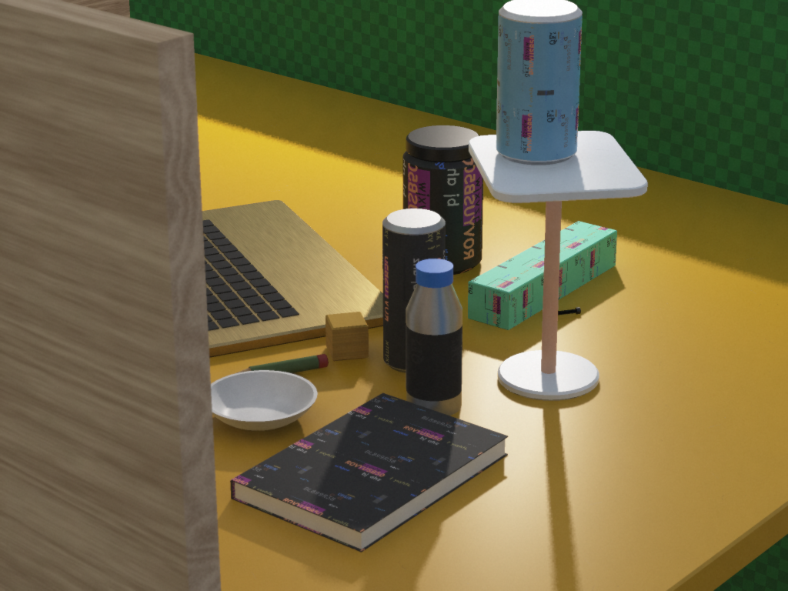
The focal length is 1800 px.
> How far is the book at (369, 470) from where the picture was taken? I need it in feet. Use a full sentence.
The z-distance from the camera to the book at (369, 470) is 4.4 feet.
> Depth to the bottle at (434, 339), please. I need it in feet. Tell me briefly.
The scene depth at the bottle at (434, 339) is 4.7 feet.
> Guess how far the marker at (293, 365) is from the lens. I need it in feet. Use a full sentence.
The marker at (293, 365) has a depth from the camera of 5.0 feet.
